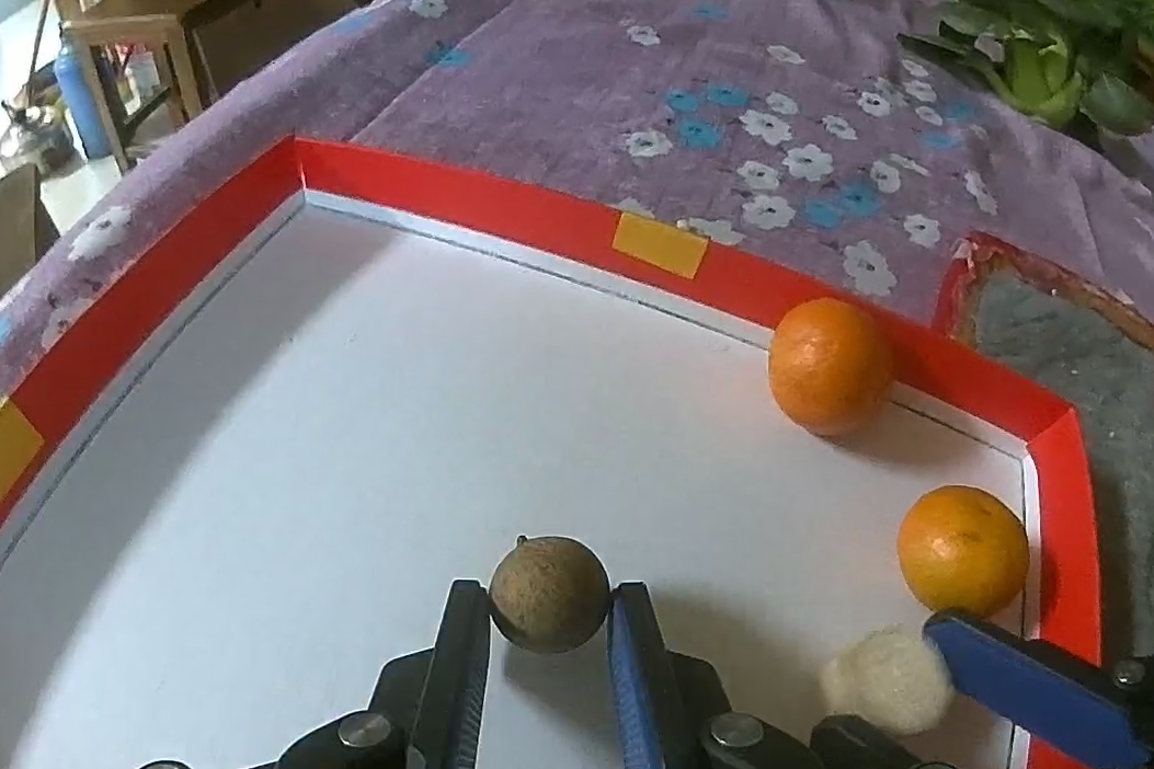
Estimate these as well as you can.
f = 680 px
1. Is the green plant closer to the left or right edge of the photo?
Right
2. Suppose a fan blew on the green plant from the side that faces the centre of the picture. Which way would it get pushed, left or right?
Right
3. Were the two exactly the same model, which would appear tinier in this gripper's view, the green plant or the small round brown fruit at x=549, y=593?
The green plant
